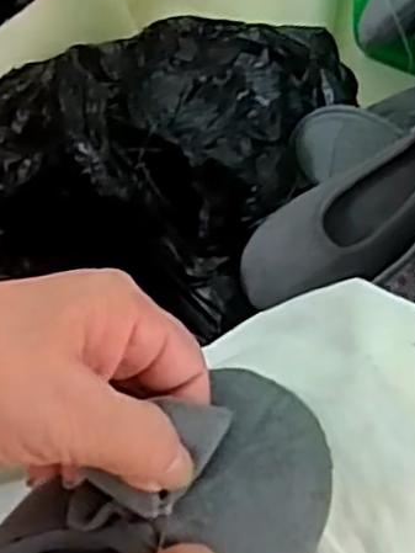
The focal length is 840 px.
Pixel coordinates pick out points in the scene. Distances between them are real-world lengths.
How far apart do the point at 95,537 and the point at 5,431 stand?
0.069 meters

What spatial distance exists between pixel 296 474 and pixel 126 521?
2.40 inches

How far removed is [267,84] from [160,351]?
49.9 cm

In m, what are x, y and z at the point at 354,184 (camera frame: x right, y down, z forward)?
(0.124, -0.078, 0.701)

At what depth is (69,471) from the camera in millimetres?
309

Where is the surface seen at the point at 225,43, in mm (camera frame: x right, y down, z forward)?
(17, -228, 803)

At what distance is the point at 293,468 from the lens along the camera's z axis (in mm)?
312

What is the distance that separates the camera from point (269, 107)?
2.446 feet

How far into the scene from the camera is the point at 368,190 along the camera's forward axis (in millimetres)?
708

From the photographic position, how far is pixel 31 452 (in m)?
0.268

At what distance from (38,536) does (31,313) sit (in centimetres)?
8.6

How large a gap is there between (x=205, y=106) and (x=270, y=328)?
395 millimetres

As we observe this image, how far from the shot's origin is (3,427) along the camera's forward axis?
0.856 feet

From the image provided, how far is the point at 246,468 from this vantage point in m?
0.309

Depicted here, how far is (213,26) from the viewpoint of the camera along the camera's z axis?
0.805 m

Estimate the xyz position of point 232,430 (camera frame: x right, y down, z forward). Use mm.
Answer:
(10, 55, 314)

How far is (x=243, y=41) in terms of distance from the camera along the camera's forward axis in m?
0.798

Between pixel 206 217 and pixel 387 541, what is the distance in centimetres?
42.1
